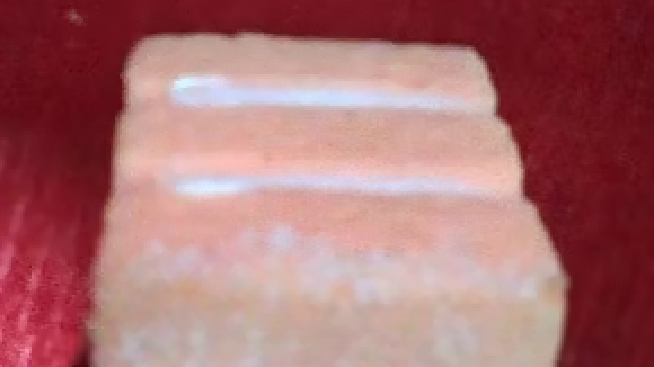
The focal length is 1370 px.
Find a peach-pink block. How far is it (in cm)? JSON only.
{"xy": [316, 325], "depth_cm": 7.8}
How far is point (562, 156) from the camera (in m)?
0.116
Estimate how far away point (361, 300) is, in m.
0.078
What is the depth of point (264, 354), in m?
0.079
